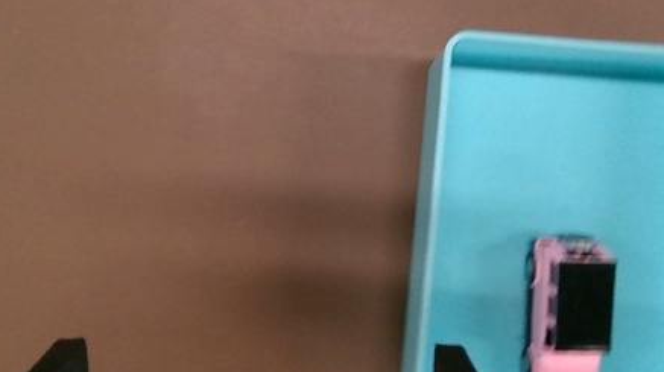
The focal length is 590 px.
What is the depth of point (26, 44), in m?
0.472
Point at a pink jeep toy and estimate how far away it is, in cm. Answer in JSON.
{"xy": [572, 267], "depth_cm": 42.4}
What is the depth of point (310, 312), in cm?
48.3
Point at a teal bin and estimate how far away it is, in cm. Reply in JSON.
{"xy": [643, 146], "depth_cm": 46.5}
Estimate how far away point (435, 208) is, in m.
0.376
